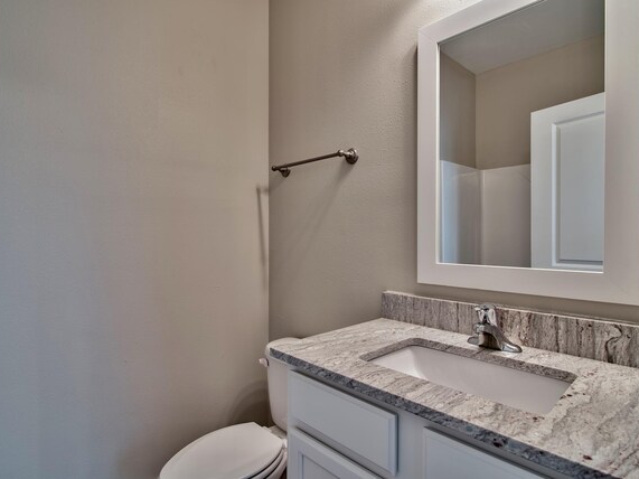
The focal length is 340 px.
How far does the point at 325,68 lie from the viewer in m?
1.44

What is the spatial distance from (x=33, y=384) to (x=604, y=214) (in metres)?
1.73

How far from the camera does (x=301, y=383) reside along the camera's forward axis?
2.69ft

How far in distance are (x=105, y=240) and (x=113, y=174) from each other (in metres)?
0.25

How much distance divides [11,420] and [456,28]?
1857 mm

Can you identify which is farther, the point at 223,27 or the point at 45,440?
the point at 223,27

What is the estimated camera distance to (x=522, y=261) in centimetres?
93

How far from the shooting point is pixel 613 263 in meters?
0.77

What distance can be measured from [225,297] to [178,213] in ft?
1.42

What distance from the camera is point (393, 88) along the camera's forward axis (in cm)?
120

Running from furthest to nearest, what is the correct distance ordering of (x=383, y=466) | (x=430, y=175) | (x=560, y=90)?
(x=430, y=175)
(x=560, y=90)
(x=383, y=466)

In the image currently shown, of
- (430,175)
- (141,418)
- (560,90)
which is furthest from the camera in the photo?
(141,418)

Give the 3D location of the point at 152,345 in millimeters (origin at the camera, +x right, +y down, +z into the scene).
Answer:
(-666, 423, 1375)

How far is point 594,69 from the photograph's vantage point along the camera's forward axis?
2.63ft

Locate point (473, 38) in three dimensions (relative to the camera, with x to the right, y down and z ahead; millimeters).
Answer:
(464, -603, 1021)

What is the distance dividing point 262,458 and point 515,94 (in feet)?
4.58

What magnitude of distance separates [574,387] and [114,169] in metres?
1.50

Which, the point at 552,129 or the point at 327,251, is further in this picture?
the point at 327,251

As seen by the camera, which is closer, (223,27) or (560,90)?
(560,90)

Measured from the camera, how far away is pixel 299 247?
5.20 feet

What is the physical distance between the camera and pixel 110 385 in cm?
128

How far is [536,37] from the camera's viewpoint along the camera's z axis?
2.98ft

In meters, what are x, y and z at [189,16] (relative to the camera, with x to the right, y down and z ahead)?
(-0.55, -0.94, 1.45)
